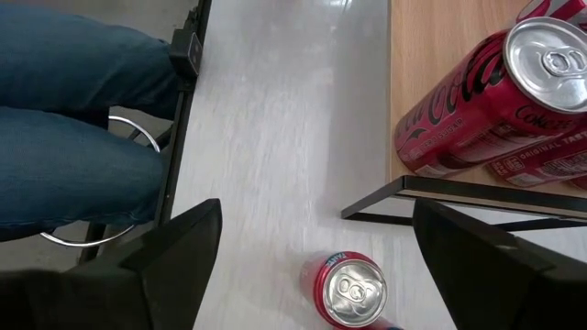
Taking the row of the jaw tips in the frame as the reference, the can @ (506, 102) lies above it.
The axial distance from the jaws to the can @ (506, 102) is 5 cm.
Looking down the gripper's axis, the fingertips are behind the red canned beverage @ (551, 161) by 9 cm.
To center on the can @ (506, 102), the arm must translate right.
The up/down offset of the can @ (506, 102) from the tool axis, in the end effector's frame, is 3 cm up.
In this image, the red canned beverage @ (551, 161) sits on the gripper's right.
